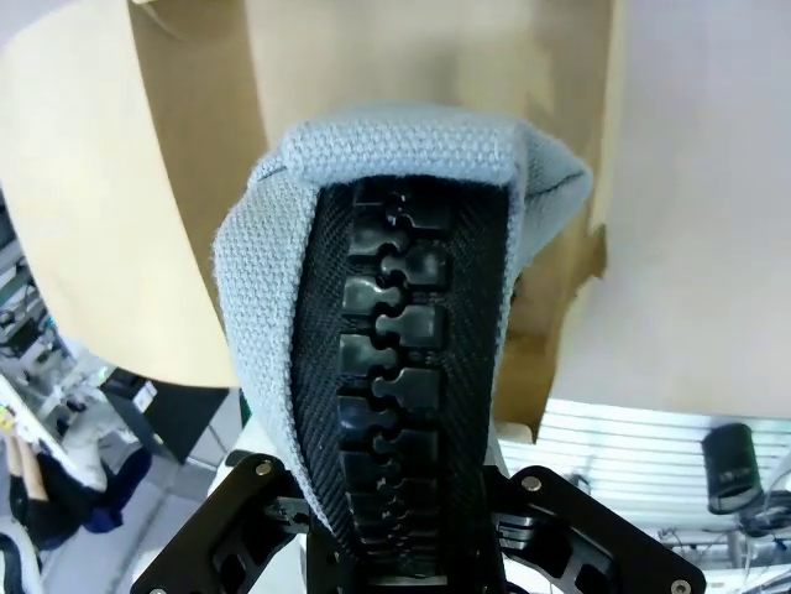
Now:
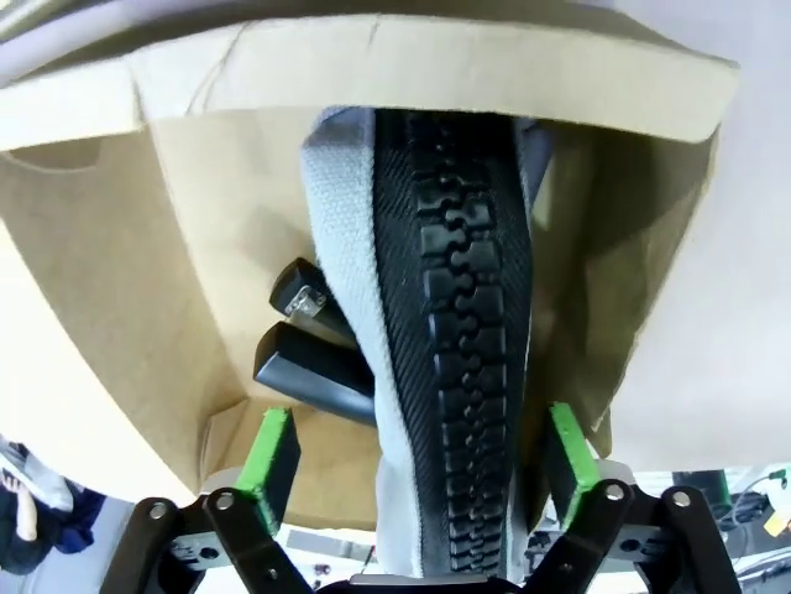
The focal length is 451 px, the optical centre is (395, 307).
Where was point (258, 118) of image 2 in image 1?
[339, 29]
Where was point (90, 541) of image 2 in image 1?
[119, 522]
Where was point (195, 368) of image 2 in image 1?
hidden
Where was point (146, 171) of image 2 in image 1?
[244, 69]
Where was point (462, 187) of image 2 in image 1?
moved
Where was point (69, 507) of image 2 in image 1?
[102, 488]
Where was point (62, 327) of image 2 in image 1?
[164, 157]
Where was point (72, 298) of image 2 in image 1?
[176, 139]
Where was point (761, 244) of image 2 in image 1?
[753, 144]
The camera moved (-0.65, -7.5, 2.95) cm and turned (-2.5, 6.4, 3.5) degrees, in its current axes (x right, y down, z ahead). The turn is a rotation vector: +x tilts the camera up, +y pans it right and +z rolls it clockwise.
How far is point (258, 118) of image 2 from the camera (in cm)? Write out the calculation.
Match in image 1: (339, 29)
Lens distortion: too large to triangulate
Depth: about 15.9 cm
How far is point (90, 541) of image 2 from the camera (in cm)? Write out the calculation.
Match in image 1: (119, 522)
Lens distortion: too large to triangulate
Depth: about 201.1 cm
